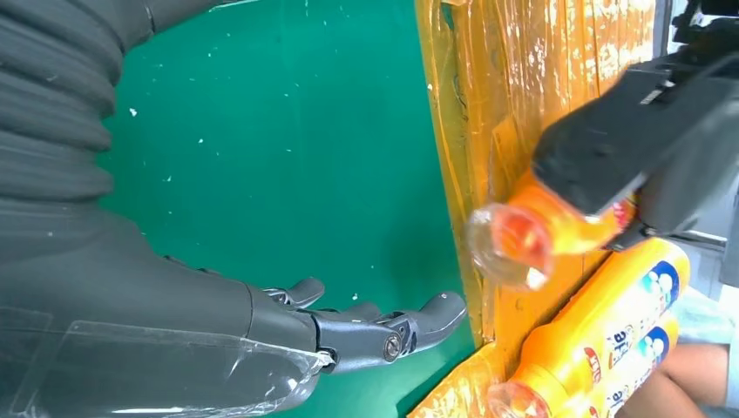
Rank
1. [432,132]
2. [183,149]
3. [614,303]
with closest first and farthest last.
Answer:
1. [183,149]
2. [432,132]
3. [614,303]

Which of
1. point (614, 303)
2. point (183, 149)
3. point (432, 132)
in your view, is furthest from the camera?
point (614, 303)

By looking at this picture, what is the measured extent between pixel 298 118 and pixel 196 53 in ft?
0.20

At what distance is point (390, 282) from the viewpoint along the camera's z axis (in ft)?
0.92

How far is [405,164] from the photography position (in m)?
0.26

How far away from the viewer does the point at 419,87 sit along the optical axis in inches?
9.89

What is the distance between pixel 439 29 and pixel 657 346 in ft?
1.49

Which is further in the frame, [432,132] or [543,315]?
[543,315]

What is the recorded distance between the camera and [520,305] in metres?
0.38

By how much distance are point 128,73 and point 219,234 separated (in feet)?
0.29

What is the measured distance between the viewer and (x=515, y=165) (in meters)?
0.32

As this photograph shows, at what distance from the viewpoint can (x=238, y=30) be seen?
7.28 inches

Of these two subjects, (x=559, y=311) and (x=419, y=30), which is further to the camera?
(x=559, y=311)

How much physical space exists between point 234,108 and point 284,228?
7.3cm

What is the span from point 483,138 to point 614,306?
246 mm

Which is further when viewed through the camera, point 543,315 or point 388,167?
point 543,315

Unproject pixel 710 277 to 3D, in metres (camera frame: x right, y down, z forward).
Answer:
(0.776, 0.144, 0.842)

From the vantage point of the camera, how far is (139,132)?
174 millimetres

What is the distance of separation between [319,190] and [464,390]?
256 mm

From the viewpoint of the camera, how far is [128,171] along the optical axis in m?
0.17

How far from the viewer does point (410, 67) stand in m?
0.24

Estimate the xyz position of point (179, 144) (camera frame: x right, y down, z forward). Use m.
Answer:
(-0.093, -0.034, 0.184)

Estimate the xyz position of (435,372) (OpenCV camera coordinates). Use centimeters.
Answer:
(6.0, 14.3, 33.8)
